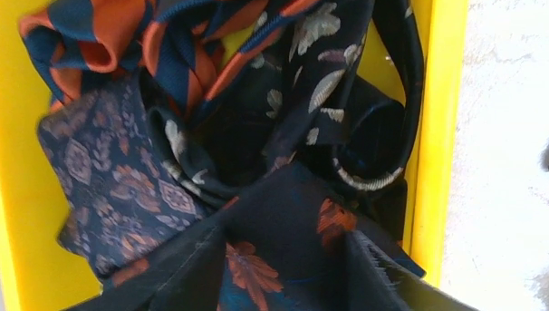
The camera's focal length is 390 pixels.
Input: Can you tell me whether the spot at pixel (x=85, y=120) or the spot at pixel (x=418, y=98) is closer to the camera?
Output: The spot at pixel (x=418, y=98).
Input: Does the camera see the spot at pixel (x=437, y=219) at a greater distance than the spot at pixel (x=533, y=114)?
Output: No.
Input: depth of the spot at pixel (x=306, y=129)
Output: About 14.6 cm.
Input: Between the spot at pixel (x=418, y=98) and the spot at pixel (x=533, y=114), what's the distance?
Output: About 7.1 cm.
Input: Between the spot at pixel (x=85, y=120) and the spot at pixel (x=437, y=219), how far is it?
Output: About 15.7 cm.
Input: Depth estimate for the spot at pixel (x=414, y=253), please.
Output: About 15.1 cm.
